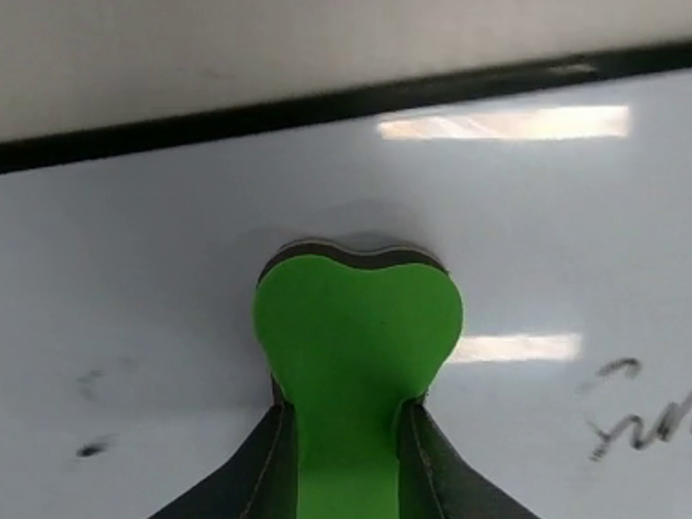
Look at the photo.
How much distance separates the camera from the eraser seen at <353, 329>?
Options: 257 millimeters | 139 millimeters
Answer:
139 millimeters
Need depth of the board seen at <680, 238> from the camera.
Options: 235 millimeters | 159 millimeters | 348 millimeters
Answer:
159 millimeters
The point at <173, 487> from the point at <293, 260>, distance?
Options: 287 millimeters | 70 millimeters | 142 millimeters | 579 millimeters
Answer:
70 millimeters
How far do you reckon the eraser seen at <353, 329> is from the point at <253, 385>?
Options: 35 millimeters | 166 millimeters | 76 millimeters
Answer:
35 millimeters
Range to the point at <543, 69>?
Options: 318 millimeters | 146 millimeters | 31 millimeters | 67 millimeters
Answer:
146 millimeters
If you measured straight from the board seen at <680, 238> to the point at <17, 472> with a ruler, what would you get?
Options: 161 millimeters | 310 millimeters
Answer:
161 millimeters
